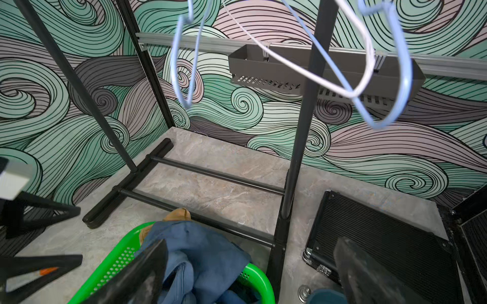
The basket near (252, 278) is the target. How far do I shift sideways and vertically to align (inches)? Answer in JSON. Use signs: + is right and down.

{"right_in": 0.3, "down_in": 11.6}

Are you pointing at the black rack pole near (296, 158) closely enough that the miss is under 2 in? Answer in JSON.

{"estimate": false}

